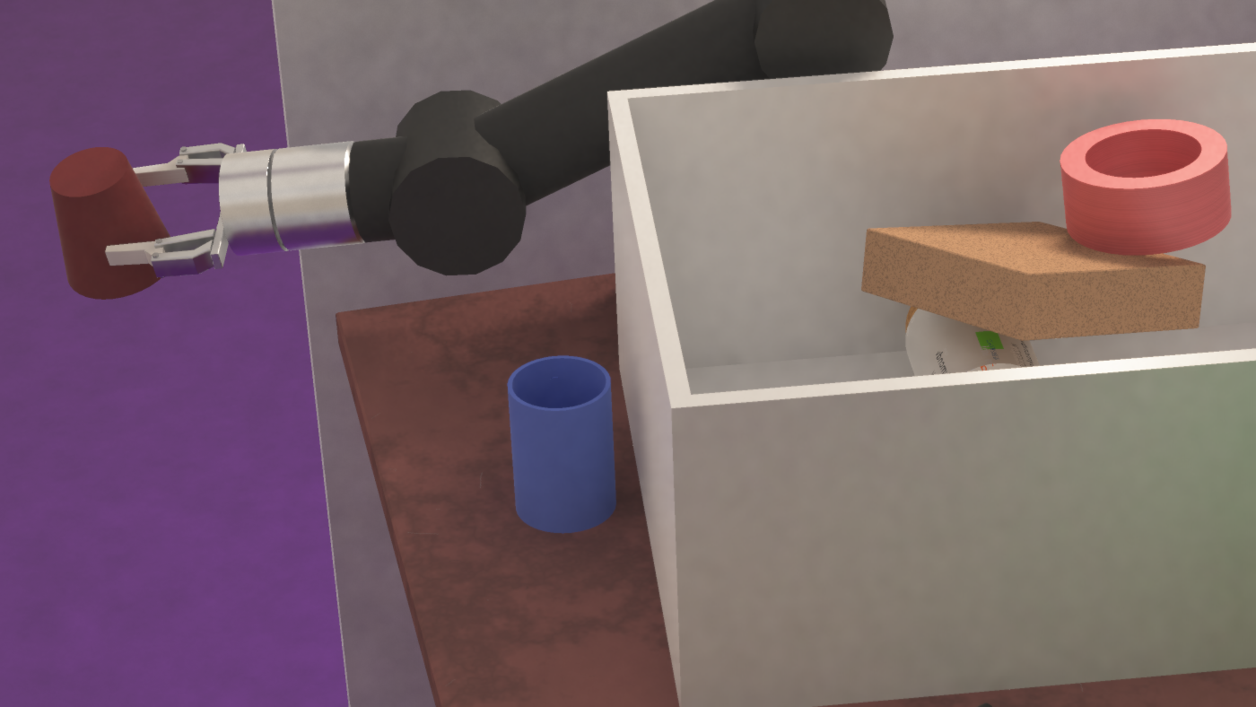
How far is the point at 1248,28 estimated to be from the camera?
238.4 centimetres

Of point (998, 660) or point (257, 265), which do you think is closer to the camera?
point (998, 660)

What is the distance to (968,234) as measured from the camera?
193.6 cm

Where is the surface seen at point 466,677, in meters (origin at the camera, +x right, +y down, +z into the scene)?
(-0.098, 0.198, 1.779)

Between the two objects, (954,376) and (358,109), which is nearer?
(954,376)

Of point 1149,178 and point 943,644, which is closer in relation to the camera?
point 943,644

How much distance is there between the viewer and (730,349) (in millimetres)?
2064

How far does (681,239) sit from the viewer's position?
6.606 ft

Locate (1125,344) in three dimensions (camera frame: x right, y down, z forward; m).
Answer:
(0.355, -0.006, 2.075)

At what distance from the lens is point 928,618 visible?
171.7 cm

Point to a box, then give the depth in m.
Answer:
(1031, 281), 1.804 m

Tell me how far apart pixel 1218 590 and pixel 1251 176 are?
41.2 centimetres

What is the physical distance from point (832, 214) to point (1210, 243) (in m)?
0.274

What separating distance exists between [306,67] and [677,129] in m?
0.379

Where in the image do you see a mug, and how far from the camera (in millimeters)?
[562, 443], 1870 millimeters

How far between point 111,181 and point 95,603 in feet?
4.751

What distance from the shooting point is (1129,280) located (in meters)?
1.852

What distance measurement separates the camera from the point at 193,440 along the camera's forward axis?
12.161ft

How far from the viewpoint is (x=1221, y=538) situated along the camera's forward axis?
5.601 feet
